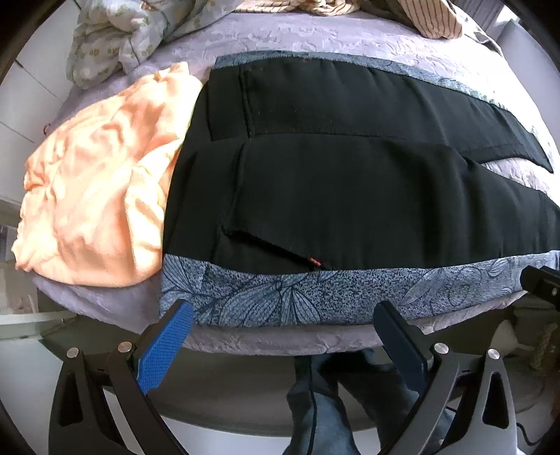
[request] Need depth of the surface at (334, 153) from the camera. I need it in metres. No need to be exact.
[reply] 0.19 metres.
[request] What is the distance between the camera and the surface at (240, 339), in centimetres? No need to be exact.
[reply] It's about 20 centimetres away.
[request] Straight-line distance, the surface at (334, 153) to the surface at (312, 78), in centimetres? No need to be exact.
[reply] About 13 centimetres apart.
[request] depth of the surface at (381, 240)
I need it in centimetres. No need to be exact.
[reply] Maybe 17 centimetres.
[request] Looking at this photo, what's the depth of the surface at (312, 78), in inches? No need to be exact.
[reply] Around 9 inches.
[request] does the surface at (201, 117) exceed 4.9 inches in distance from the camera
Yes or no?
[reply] Yes.
